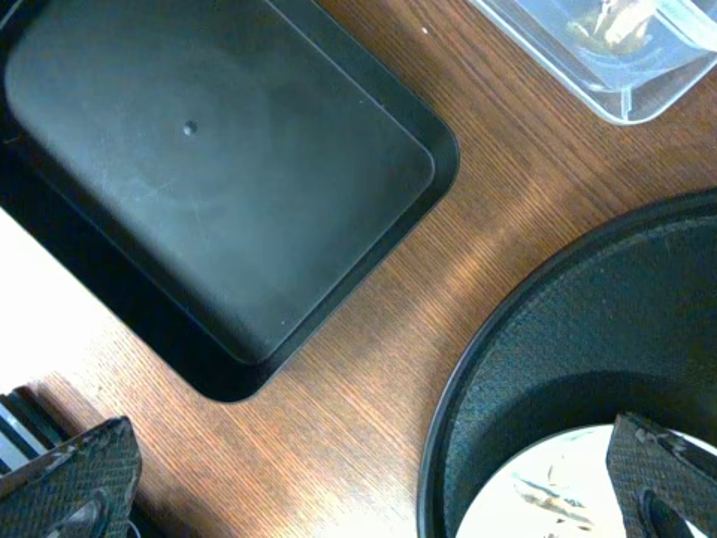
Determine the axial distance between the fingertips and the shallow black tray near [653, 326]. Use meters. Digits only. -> 0.160
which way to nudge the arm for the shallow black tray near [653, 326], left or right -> right
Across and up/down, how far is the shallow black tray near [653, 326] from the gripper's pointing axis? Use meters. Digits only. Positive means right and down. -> [0.157, 0.077]
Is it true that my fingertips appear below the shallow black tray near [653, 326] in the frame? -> yes
